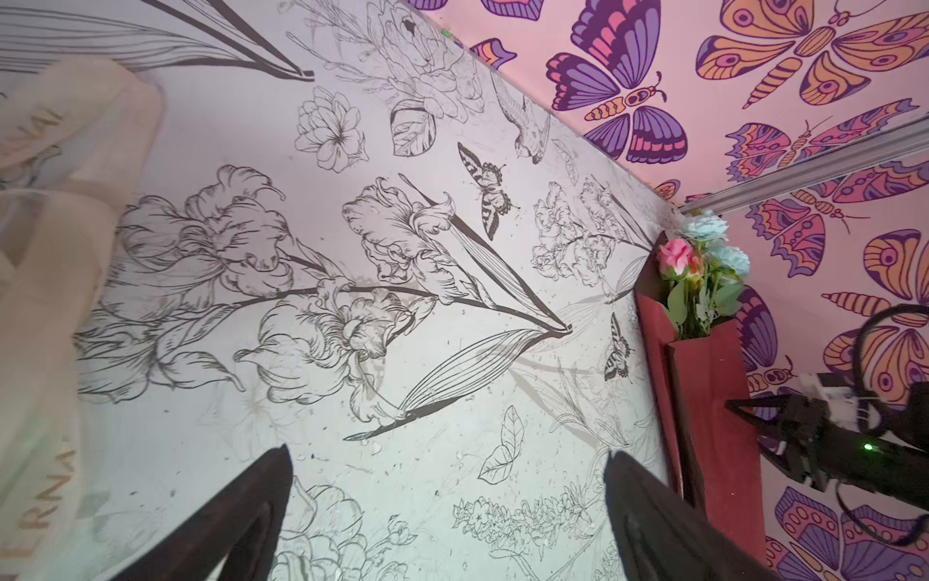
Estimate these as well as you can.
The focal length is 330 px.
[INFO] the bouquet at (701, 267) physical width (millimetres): 143
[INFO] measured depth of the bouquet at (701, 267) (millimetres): 558
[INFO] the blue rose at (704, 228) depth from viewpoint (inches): 21.1
